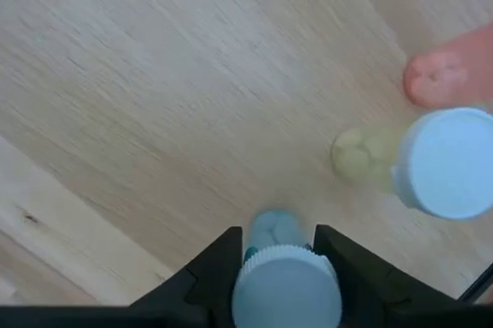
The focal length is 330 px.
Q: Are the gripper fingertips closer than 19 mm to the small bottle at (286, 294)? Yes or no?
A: No
